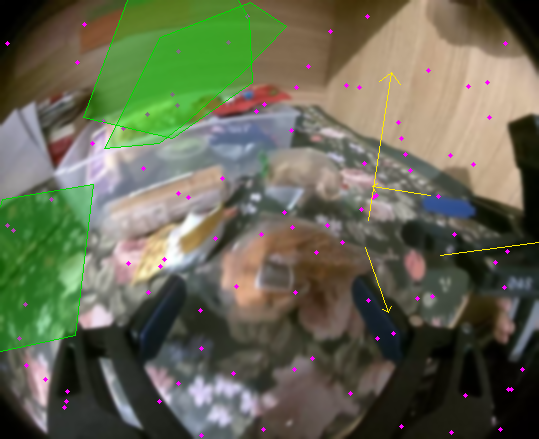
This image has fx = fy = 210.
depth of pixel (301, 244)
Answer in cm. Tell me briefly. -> 9.9 centimetres or so.
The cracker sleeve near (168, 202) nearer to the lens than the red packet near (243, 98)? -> yep
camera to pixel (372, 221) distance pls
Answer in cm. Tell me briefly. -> About 17.8 centimetres.
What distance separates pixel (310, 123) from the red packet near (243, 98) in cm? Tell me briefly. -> Roughly 22.5 centimetres in a straight line.
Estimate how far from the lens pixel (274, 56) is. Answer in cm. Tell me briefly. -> 33.0 centimetres.
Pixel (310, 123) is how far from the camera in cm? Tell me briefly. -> I'd estimate 37.8 centimetres.
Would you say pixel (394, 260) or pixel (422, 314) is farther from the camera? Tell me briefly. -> Pixel (394, 260) is deeper.
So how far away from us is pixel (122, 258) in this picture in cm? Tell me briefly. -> 13.8 centimetres from the camera.
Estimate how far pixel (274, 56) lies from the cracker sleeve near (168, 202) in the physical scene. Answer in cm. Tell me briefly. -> Somewhere around 38.0 centimetres.
